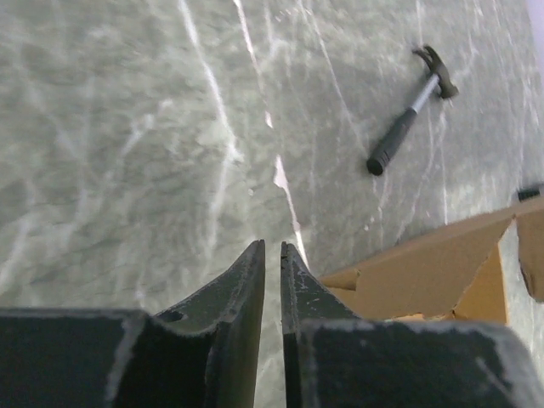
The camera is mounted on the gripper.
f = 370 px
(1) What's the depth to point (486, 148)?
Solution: roughly 44.1cm
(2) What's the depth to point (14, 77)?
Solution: roughly 16.3cm
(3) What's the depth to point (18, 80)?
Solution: roughly 16.4cm
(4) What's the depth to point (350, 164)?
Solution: roughly 28.7cm
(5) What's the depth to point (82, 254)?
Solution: roughly 17.2cm
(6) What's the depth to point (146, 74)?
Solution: roughly 19.7cm
